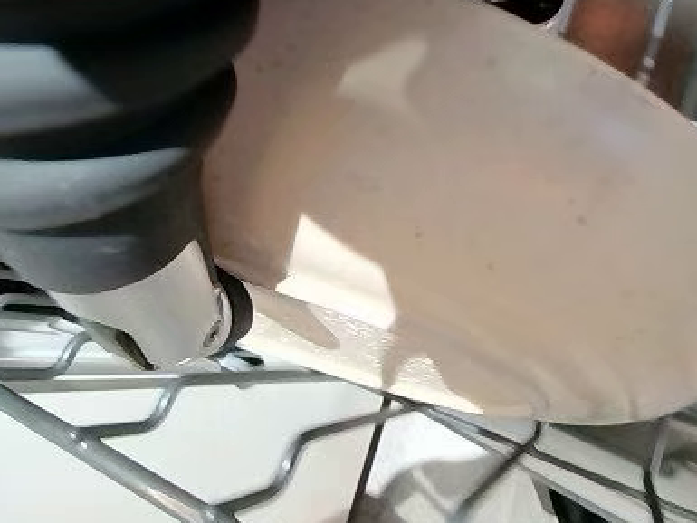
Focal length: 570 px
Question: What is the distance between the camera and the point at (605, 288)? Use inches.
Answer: I'd estimate 4.2 inches.

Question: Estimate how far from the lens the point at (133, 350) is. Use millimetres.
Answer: The camera is 105 millimetres from the point at (133, 350).

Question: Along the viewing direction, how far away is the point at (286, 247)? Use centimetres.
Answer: I'd say 9.8 centimetres.

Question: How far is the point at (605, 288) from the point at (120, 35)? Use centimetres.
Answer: ~9.0 centimetres

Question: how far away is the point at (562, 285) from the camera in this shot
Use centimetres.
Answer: Somewhere near 10.4 centimetres.

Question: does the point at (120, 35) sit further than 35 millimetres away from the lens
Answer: yes

